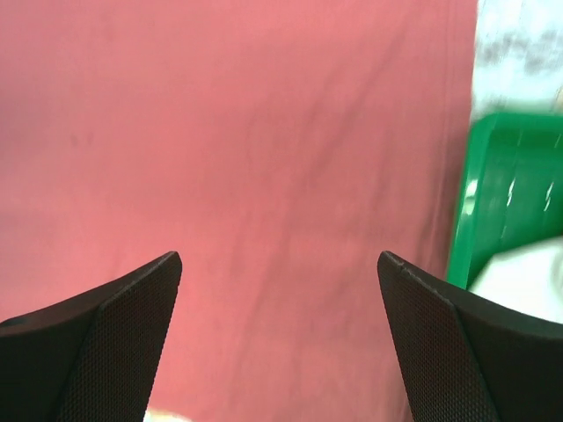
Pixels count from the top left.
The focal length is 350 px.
Which one is more in the foreground, pixel x=144, y=297 or pixel x=188, y=251?
[A] pixel x=144, y=297
[B] pixel x=188, y=251
A
I want to know how far pixel x=124, y=230 is from the camera.
[A] 174 mm
[B] 348 mm
[C] 697 mm
[D] 1397 mm
B
How far does pixel x=254, y=151 lie from the point of view of this shot?
[A] 149 mm
[B] 313 mm
B
Camera-to-pixel x=177, y=26 range?
[A] 58 mm
[B] 333 mm
[C] 186 mm
[D] 104 mm
B
how about pixel x=339, y=239, is it farther than 480 mm from the camera
[A] No
[B] Yes
A
What's the distance from my viewpoint to pixel x=372, y=389?
[A] 137 mm
[B] 604 mm
[C] 288 mm
C
how far is pixel x=339, y=239 from pixel x=372, y=389 in real life
[A] 128 mm
[B] 234 mm
A
Using depth, how far is pixel x=254, y=151 from pixel x=144, y=297?
[A] 426 mm
[B] 115 mm
[C] 821 mm
[D] 221 mm
D
